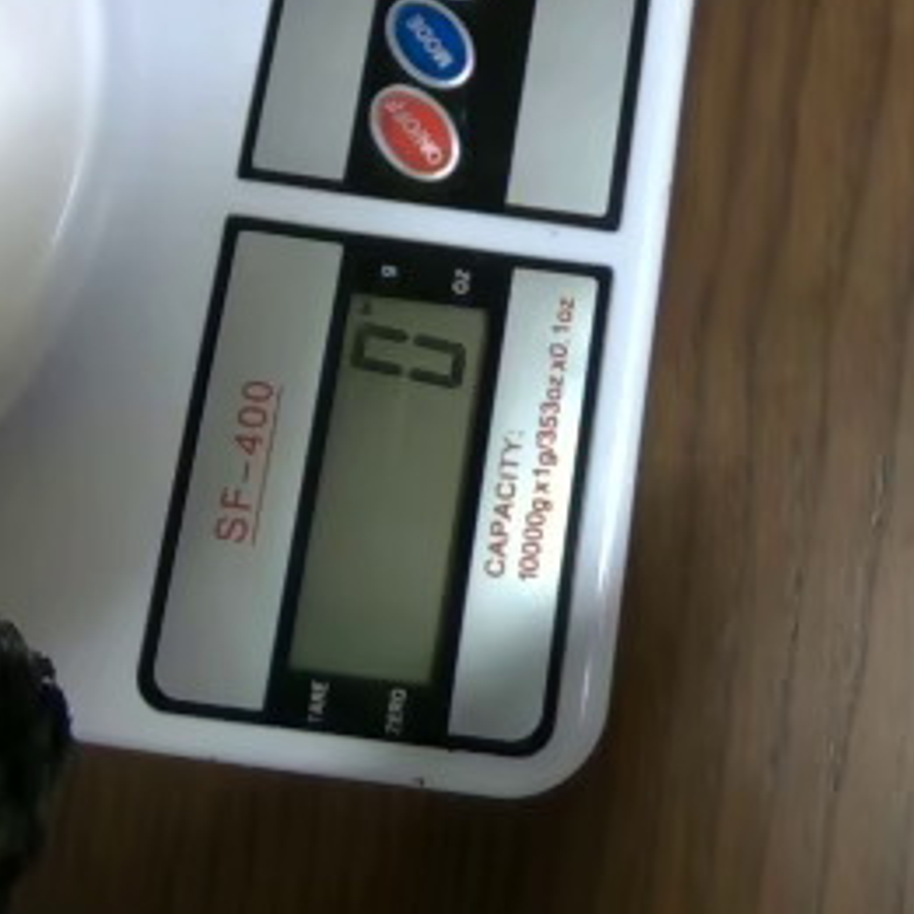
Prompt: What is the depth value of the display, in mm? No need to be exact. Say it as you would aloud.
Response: one hundred sixty-one millimetres

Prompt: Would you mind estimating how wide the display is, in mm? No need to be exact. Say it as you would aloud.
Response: twenty millimetres

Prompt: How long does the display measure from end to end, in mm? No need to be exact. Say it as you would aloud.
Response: fifty-two millimetres

